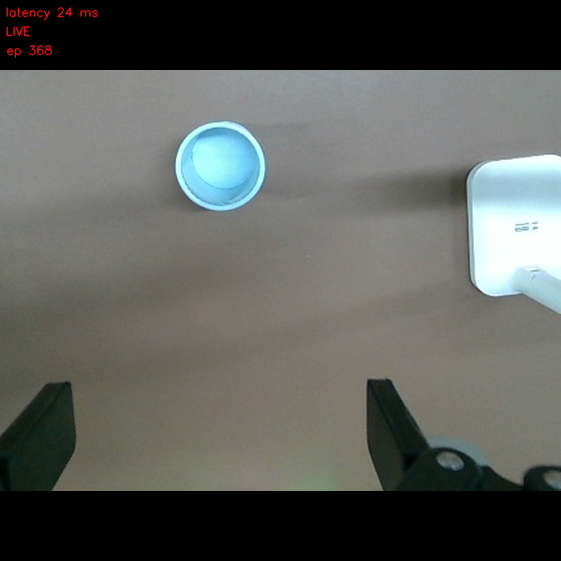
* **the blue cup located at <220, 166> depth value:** 23.1 inches
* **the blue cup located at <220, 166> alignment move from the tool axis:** left 1.0 inches, then up 2.3 inches
